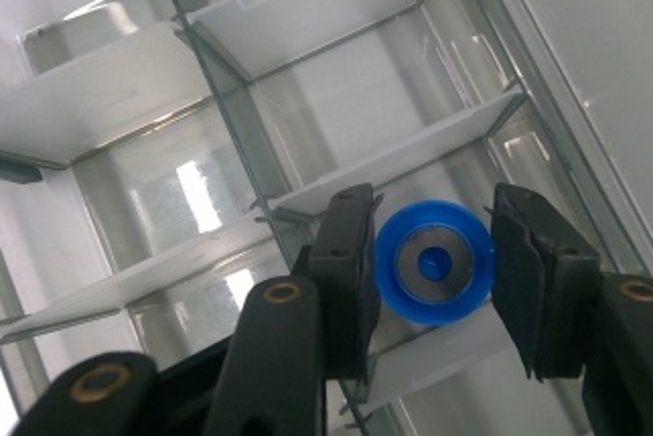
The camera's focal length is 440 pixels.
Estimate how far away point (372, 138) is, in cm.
14.1
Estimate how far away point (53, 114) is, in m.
0.11
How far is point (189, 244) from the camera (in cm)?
9.7
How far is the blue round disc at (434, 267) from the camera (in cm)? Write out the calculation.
Physical size: about 2.6 cm
Edges: (434, 199), (434, 325)
Size in the image = 325 - 199 = 126 px
Distance = focal length * physical size / size in the image = 440 * 2.6 / 126 = 9.1 cm
